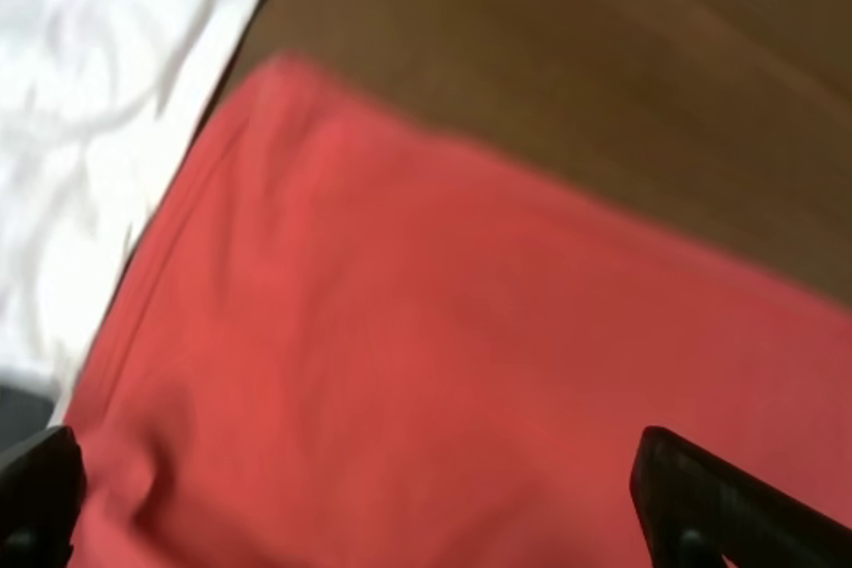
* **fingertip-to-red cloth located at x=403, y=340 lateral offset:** 0.020 metres to the right
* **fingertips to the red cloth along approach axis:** 0.157 metres
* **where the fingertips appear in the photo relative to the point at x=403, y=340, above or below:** below
